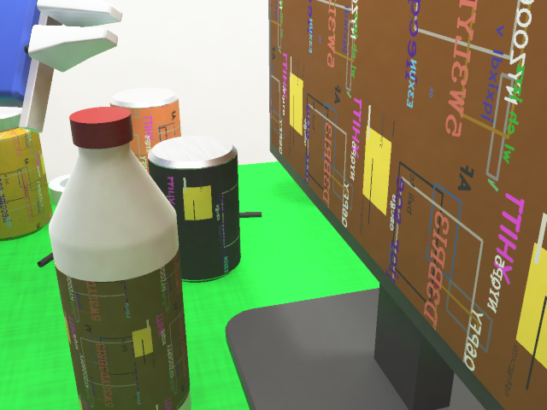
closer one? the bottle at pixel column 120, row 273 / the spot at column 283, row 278 It's the bottle at pixel column 120, row 273.
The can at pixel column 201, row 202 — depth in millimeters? Maybe 487 millimeters.
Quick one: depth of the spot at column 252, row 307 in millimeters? Somewhere near 487 millimeters.
